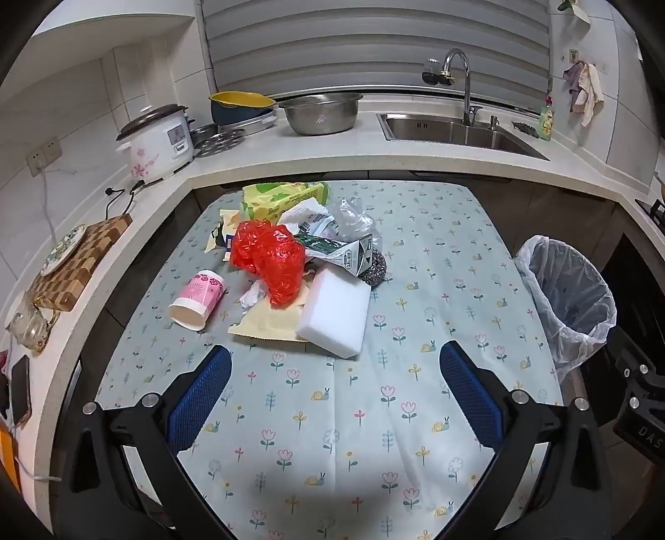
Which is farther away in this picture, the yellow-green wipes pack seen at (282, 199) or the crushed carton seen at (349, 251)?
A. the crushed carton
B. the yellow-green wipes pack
B

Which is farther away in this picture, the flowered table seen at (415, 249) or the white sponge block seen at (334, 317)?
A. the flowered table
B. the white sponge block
A

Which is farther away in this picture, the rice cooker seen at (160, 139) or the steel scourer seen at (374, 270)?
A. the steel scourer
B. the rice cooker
B

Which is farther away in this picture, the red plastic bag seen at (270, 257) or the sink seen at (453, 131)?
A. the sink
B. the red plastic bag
A

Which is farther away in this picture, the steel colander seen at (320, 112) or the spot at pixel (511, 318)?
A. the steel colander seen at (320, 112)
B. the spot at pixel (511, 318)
A

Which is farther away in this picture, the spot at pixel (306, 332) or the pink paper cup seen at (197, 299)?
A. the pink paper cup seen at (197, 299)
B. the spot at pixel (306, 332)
A

